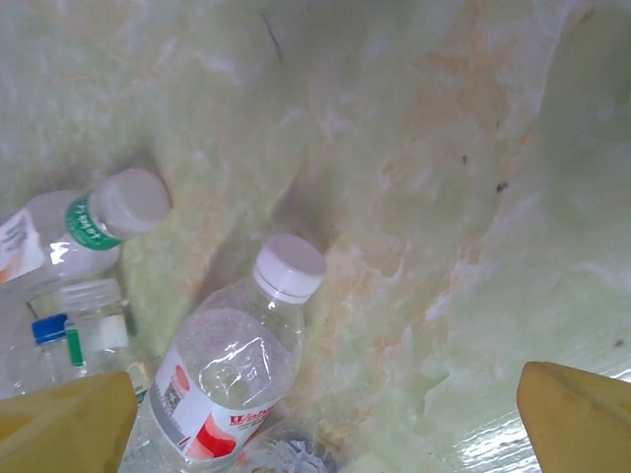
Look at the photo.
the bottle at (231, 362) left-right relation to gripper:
Left.
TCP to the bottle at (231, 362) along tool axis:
7 cm.
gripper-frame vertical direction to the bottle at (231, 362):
Down.
